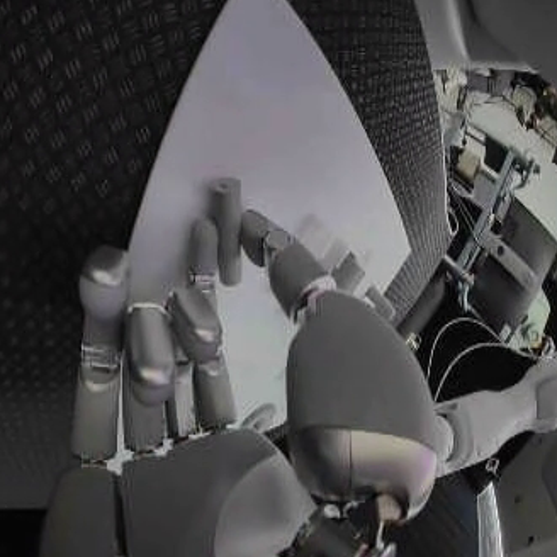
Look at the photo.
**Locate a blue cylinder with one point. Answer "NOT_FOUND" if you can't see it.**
NOT_FOUND

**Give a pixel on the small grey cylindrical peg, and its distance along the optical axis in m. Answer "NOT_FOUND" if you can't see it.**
column 230, row 228, 0.119 meters

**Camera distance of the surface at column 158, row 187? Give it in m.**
0.093

